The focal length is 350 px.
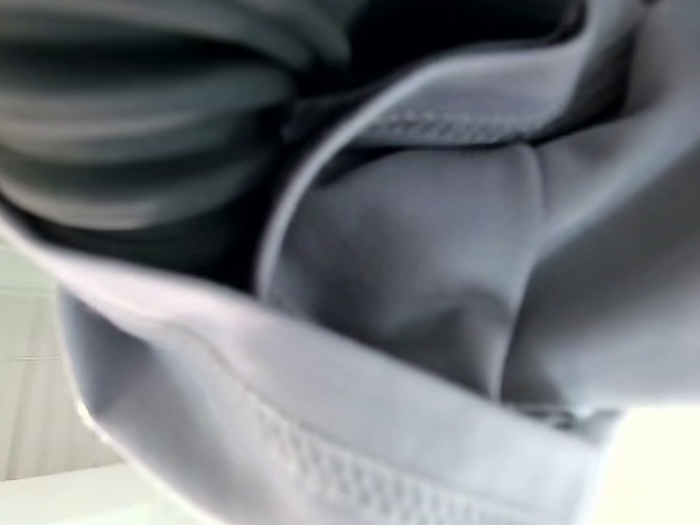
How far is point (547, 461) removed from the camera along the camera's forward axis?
0.072 m

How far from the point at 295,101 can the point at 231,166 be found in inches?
0.55

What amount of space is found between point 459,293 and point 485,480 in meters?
0.042

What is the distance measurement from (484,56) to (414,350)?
0.055 m

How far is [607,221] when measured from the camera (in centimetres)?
7.4

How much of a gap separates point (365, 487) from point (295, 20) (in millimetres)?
92

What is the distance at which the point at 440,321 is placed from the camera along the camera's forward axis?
68 millimetres

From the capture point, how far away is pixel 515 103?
0.076m

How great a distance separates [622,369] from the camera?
0.072 meters

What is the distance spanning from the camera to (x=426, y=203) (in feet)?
0.216

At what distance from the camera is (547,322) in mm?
71

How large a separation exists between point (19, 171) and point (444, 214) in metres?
0.079

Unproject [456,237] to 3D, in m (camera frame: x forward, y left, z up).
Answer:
(0.068, -0.020, 0.005)

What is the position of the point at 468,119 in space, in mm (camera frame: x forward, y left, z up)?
(71, -23, 27)

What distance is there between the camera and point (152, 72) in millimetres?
58

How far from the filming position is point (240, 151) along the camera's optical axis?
0.049m

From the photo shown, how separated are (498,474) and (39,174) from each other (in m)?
0.110

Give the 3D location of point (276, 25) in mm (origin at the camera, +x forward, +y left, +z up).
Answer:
(62, 13, 41)
